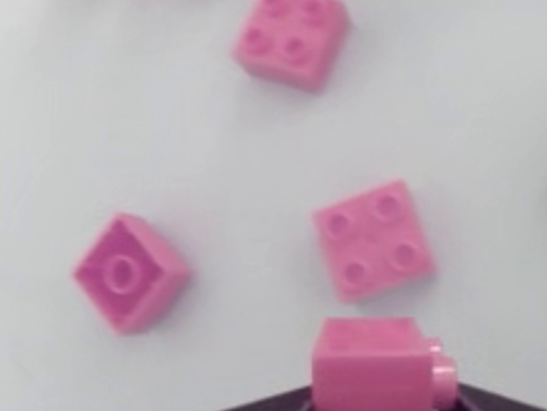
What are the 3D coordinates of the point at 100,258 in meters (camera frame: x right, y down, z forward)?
(-0.064, 0.018, 0.200)

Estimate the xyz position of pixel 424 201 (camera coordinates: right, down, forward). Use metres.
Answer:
(0.052, -0.002, 0.188)

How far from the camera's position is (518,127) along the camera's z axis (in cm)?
18.2

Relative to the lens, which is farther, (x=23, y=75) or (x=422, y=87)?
(x=23, y=75)

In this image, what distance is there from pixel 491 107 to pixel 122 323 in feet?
0.494

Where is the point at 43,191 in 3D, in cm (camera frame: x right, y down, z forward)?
(-10.4, -0.7, 23.9)

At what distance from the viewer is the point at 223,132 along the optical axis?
215 mm

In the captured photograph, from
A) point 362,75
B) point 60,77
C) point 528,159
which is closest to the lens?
point 528,159

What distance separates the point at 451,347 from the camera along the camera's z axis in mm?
177

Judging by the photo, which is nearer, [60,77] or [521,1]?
[521,1]

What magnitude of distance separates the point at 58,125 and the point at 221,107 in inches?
3.23

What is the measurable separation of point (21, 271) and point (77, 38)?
0.109 meters

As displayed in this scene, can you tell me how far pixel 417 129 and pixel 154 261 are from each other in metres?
0.104

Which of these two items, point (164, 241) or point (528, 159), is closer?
point (528, 159)

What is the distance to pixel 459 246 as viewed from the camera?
182mm

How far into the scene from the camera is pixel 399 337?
9.9 centimetres

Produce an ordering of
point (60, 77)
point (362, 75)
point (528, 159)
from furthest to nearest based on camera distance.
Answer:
point (60, 77), point (362, 75), point (528, 159)

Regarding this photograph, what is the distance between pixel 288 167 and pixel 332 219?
0.037 m

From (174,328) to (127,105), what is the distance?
3.71 inches

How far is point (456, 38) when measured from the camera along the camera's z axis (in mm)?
194

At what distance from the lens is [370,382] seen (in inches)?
3.61

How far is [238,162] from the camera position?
211 millimetres

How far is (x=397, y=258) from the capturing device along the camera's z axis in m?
0.167
